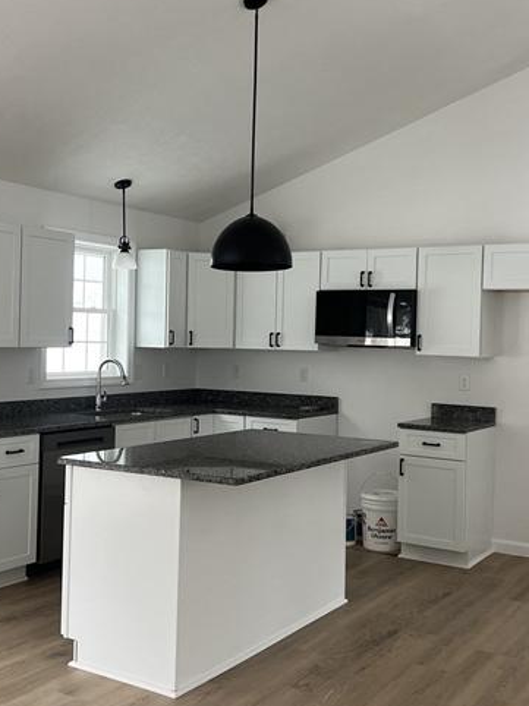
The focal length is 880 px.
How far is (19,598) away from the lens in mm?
4882

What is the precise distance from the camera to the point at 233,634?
3.98 meters

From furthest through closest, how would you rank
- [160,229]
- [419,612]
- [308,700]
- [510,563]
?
[160,229], [510,563], [419,612], [308,700]

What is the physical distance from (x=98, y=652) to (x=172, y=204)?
3.92 meters

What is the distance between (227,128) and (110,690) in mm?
3535

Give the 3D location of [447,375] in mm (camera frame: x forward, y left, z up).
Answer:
(6362, -1317, -161)

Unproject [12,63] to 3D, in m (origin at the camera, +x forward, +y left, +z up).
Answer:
(4.25, 1.23, 1.41)

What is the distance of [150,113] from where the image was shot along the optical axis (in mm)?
5179

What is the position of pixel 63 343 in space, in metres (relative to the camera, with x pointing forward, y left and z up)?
(5.68, 1.29, 0.06)

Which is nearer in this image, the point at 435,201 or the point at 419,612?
the point at 419,612

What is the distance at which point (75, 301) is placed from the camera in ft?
21.1

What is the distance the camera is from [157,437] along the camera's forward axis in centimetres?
619

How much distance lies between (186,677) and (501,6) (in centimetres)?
388

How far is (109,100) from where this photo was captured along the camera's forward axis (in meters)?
4.88

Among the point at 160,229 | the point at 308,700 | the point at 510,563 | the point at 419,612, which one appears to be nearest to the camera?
the point at 308,700

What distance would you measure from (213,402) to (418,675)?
390cm

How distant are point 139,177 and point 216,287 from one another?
47.1 inches

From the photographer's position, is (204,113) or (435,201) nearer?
(204,113)

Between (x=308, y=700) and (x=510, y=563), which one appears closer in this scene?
(x=308, y=700)

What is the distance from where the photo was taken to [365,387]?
6.73 meters

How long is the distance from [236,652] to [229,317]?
3417mm

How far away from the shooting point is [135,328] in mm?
6882

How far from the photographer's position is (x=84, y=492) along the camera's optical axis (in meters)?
3.90
